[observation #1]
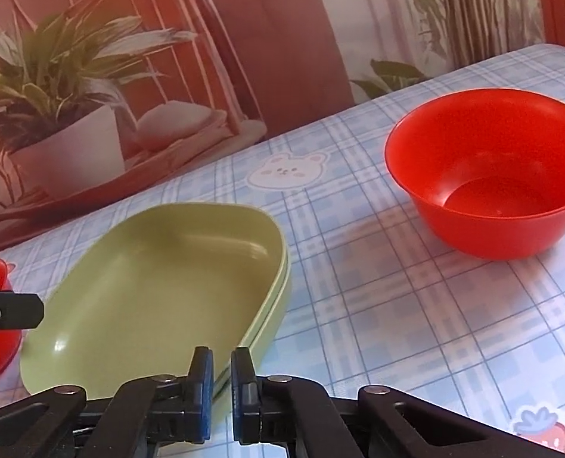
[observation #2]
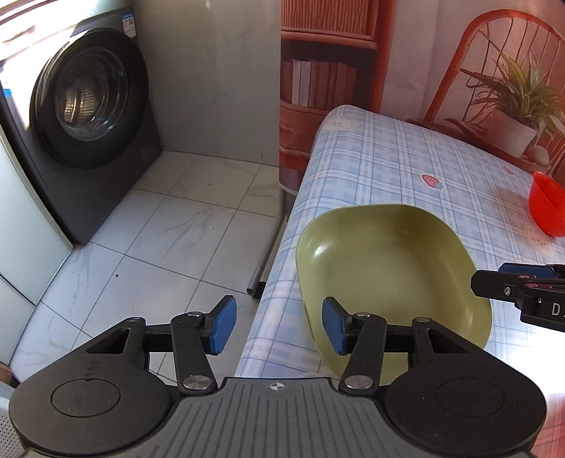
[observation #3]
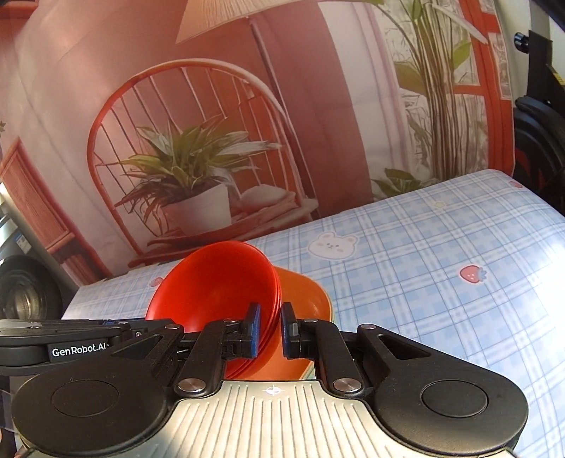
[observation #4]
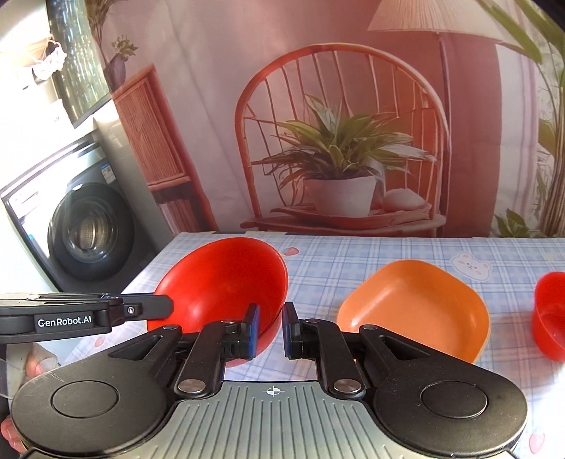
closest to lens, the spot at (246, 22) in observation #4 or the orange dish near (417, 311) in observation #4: The orange dish near (417, 311) in observation #4
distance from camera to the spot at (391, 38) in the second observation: 378 mm
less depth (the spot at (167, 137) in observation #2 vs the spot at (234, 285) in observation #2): The spot at (234, 285) in observation #2
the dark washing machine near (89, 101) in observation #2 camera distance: 680 mm
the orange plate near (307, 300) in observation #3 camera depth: 230 mm
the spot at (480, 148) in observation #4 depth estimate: 328 mm
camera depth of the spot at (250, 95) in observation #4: 425 mm
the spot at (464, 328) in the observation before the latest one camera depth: 174 mm
